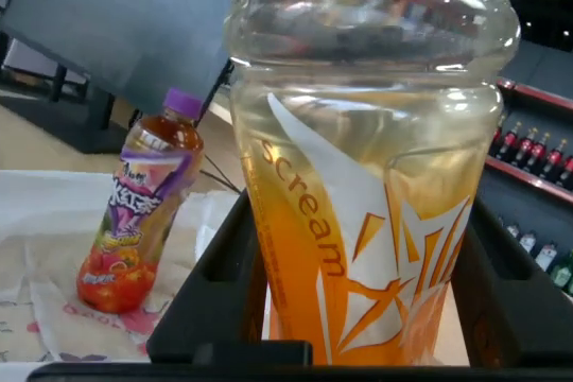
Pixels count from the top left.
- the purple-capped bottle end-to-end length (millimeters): 221
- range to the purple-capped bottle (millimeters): 316
